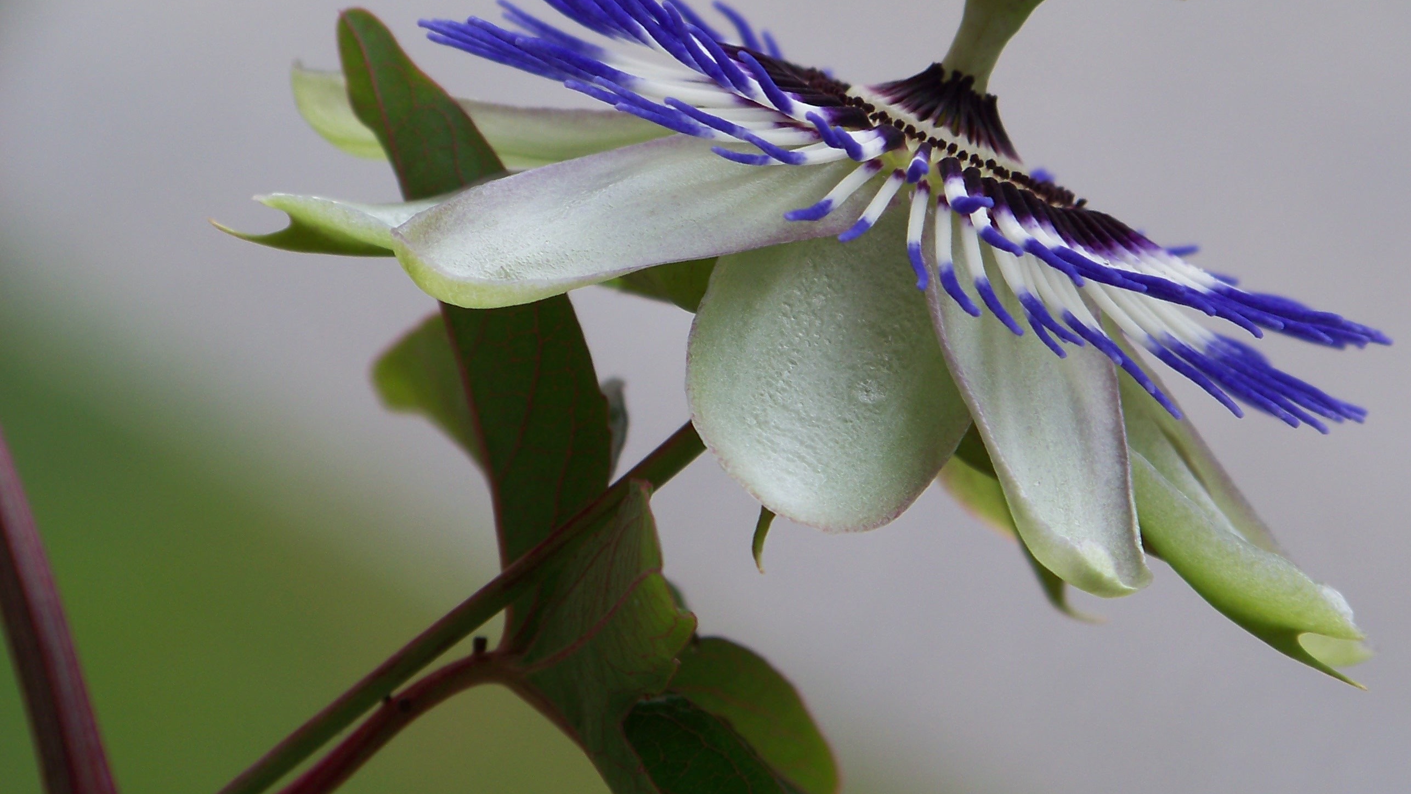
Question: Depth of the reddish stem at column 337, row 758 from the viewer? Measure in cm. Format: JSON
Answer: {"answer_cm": 12.3}

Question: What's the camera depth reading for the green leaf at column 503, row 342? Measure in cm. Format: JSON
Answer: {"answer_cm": 12.4}

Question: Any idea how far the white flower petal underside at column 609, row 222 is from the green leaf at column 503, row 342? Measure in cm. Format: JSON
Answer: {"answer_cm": 1.6}

